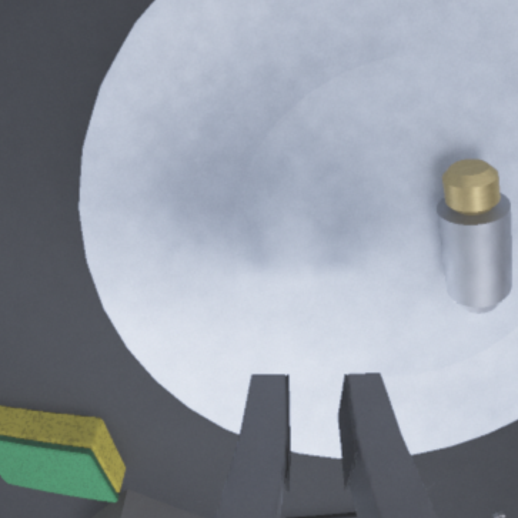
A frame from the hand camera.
Query: Determine the axial distance between the fingertips and the sponge.
Result: Roughly 32 mm ahead of the tips.
Query: Within 20 mm, is the end effector aimed at the plate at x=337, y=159?
Result: no
Query: From this vantage point, how far off is the plug at x=475, y=236?
Result: It's 124 mm away.
Query: hmm, the sponge... left of my hand or right?
Result: Pretty sure it's left.
Query: Compared with the jaws, is the plug at x=475, y=236 on the left or the right?
Result: Pretty sure it's right.
